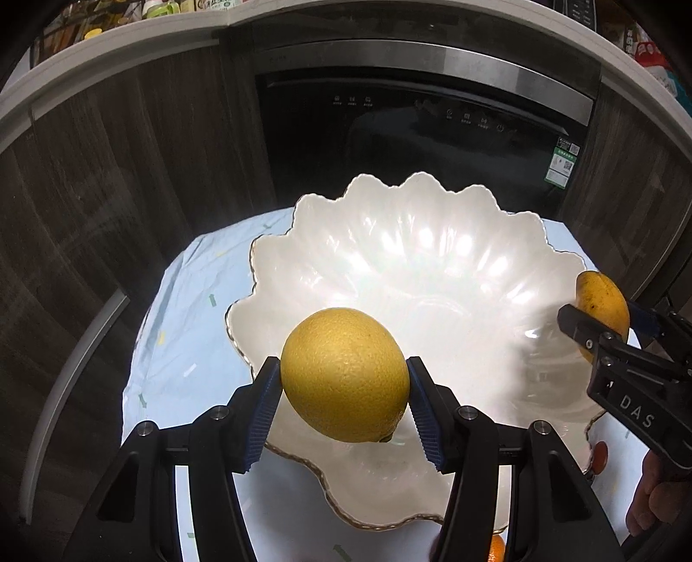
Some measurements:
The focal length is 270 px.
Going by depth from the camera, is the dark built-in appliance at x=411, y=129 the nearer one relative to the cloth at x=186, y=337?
no
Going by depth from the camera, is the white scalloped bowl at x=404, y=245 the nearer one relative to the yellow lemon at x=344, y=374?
no
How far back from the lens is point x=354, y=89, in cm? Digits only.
34.2
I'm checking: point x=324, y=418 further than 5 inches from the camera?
no
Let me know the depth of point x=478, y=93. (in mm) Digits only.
270
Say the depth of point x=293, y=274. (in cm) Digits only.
19.8
